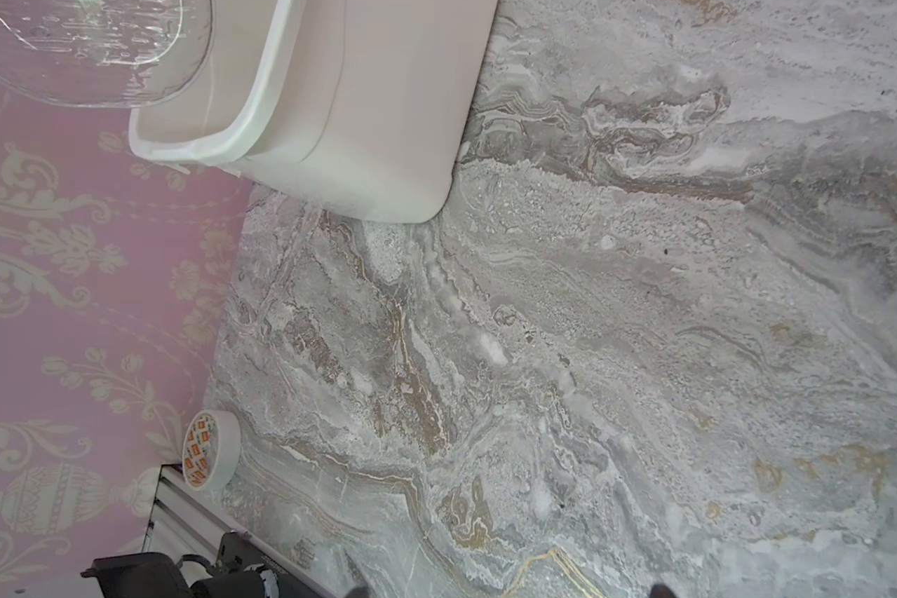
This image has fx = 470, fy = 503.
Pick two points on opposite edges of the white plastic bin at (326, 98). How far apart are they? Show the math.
Physical span: about 24.8 cm
Edge pixels: (213, 16), (474, 86)
Span in the image = sqrt((474 - 213)^2 + (86 - 16)^2) = 270 px
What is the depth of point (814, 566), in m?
0.24
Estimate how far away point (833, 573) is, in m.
0.23
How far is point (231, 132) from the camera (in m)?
0.28
